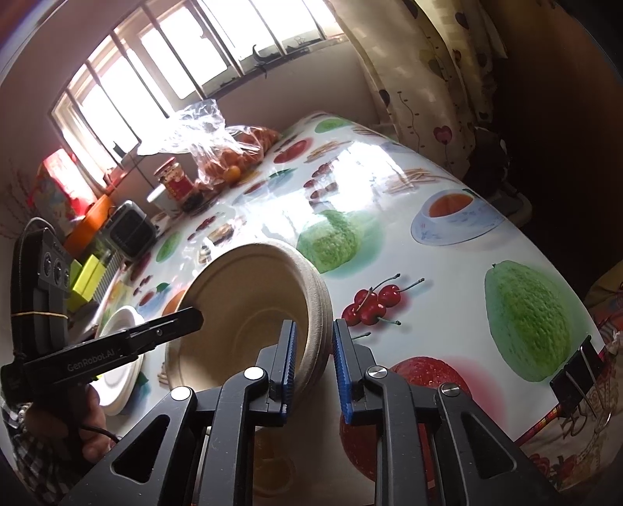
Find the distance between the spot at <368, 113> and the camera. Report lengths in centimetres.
65.0
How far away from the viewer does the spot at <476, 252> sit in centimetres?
15.2
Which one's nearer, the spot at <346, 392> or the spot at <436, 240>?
spot at <346, 392>
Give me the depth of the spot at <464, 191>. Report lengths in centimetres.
19.4
